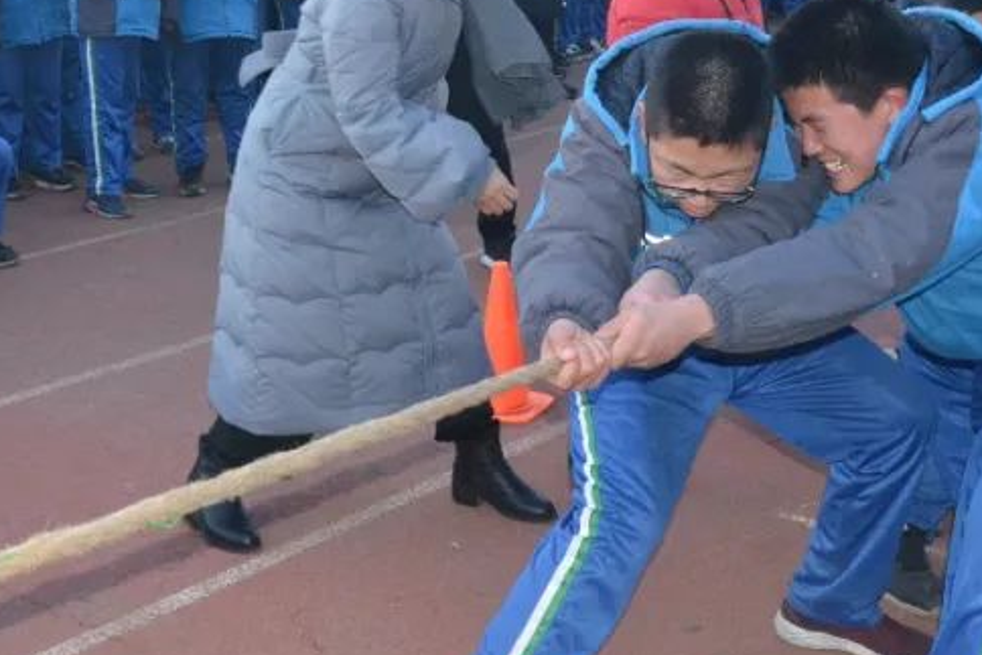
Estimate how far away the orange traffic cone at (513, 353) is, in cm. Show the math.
Opposite edges: (489, 267), (539, 418)
Physical span ≈ 36.2 cm
Span in the image = √((539 − 489)² + (418 − 267)²) = 159 px
Focal length ≈ 1720 px
Depth = focal length × physical span / span in the image = 1720 × 36.2 / 159 = 391.6 cm
